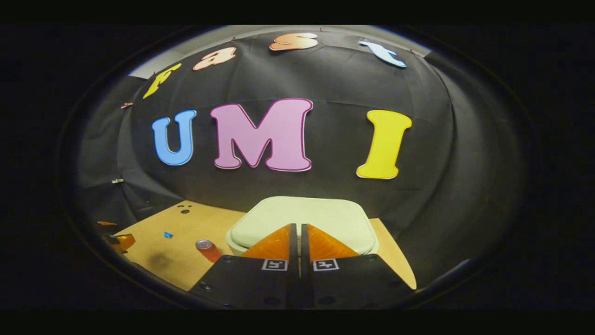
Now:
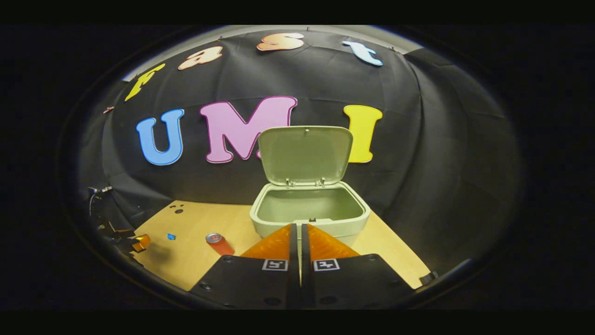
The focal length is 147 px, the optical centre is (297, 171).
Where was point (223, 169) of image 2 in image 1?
[231, 175]
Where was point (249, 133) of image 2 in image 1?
[258, 139]
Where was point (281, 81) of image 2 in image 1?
[296, 82]
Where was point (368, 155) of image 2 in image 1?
[393, 170]
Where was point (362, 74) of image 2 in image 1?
[386, 75]
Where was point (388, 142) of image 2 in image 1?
[416, 155]
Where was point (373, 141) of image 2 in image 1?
[400, 153]
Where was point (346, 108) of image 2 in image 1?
[369, 113]
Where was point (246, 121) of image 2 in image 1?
[256, 125]
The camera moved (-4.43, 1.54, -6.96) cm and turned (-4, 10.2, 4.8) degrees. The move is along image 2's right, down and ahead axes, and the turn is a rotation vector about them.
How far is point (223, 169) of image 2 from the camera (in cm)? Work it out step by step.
Same point in image 1: (231, 175)
Lens distortion: too large to triangulate
Depth ≈ 56.0 cm
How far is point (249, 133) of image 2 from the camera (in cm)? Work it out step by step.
Same point in image 1: (258, 139)
Lens distortion: too large to triangulate
Depth ≈ 49.5 cm
